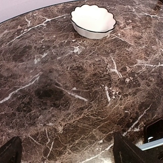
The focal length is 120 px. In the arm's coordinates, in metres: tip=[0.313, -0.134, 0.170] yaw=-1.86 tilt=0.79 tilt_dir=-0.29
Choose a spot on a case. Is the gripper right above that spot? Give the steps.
Case: at (158, 137)
Spot straight below the gripper: (67, 132)
Offset right in the image ≈ 0.236 m
Offset up in the image ≈ -0.045 m
Image right, in the arm's axes = (cos(yaw), sin(yaw)) = (cos(-1.86), sin(-1.86)) = (-0.285, -0.958)
Image up, in the arm's axes = (-sin(yaw), cos(yaw)) = (0.958, -0.285)
Move = offset right · image right + offset up · image up = 0.236 · (-0.285, -0.958) + (-0.045) · (0.958, -0.285) = (-0.110, -0.213) m
Target = tip + move = (0.313, -0.134) + (-0.110, -0.213) = (0.203, -0.347) m
Length of the move = √((-0.110)² + (-0.213)²) = 0.240 m
Lined up (within 0.02 m)? 0.240 ≥ 0.02, so no
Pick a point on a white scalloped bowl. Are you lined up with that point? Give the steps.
White scalloped bowl: at (93, 21)
Spot straight below the gripper: (67, 132)
Offset right in the image ≈ 0.090 m
Offset up in the image ≈ 0.321 m
Image right, in the arm's axes = (cos(yaw), sin(yaw)) = (cos(-1.86), sin(-1.86)) = (-0.285, -0.958)
Image up, in the arm's axes = (-sin(yaw), cos(yaw)) = (0.958, -0.285)
Move = offset right · image right + offset up · image up = 0.090 · (-0.285, -0.958) + 0.321 · (0.958, -0.285) = (0.282, -0.178) m
Target = tip + move = (0.313, -0.134) + (0.282, -0.178) = (0.595, -0.312) m
Length of the move = √(0.282² + (-0.178)²) = 0.333 m
Lined up (within 0.02 m)? 0.333 ≥ 0.02, so no
